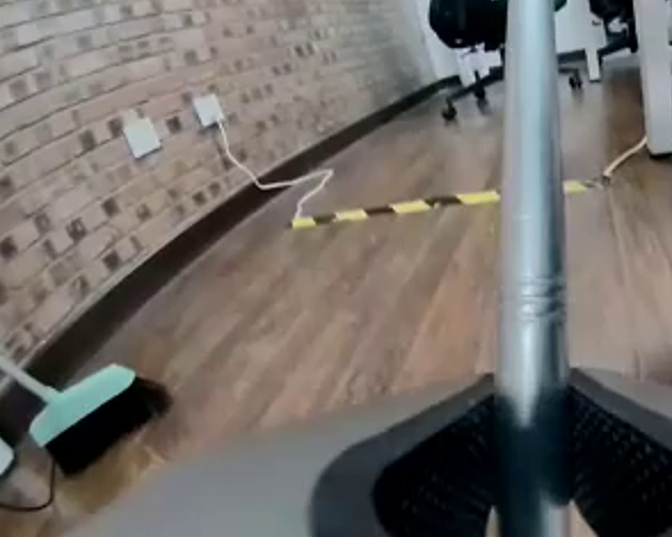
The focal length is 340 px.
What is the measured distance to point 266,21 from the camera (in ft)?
4.14

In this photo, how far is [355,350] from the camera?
0.48 metres

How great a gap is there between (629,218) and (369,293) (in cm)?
43.8

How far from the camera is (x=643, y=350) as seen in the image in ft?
0.81

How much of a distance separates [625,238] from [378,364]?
0.38m

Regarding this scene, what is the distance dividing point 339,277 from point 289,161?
882 mm

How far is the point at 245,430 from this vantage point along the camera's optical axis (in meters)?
0.46

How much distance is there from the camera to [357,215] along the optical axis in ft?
2.87

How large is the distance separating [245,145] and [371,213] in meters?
0.65

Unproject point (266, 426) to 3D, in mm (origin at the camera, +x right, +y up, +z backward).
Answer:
(-93, -189, -449)

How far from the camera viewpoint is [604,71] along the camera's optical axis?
1251 millimetres

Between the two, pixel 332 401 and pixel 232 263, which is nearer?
pixel 332 401

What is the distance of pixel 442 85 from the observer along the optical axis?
2.49 metres

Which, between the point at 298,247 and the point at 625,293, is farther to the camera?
the point at 298,247

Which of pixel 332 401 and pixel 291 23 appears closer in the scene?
pixel 332 401

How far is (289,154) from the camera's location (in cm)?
140.9

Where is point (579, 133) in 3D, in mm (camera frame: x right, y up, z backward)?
(636, 369, -728)
